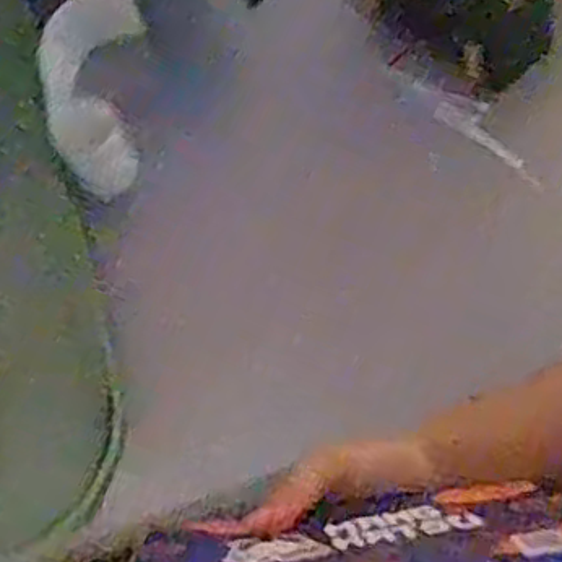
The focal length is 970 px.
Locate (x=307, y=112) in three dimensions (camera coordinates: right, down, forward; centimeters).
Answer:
(1.8, -11.5, 65.7)

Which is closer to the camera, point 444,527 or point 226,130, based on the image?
point 444,527

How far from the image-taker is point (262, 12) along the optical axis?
0.68m

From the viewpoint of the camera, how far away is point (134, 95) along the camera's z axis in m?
0.67

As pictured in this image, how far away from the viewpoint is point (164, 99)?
2.195ft

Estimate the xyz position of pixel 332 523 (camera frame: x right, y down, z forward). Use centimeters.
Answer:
(2.2, 10.1, 42.0)

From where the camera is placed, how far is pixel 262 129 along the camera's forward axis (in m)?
0.66

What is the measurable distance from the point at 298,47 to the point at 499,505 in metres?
0.36

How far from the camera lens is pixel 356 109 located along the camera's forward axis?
656mm

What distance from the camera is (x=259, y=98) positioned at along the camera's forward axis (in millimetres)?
661

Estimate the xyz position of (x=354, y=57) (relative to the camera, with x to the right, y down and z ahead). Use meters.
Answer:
(0.050, -0.155, 0.660)

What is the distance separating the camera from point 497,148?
64.4 cm

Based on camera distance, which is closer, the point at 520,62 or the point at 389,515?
the point at 389,515

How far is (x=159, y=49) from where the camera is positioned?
679mm

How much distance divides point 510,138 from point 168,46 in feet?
0.81

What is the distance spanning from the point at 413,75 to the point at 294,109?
85 mm

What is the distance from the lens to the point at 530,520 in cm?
39.6

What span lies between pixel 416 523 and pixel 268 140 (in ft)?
1.07

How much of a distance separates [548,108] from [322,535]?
0.35 m

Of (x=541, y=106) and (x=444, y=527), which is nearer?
(x=444, y=527)

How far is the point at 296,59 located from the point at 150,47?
4.07 inches
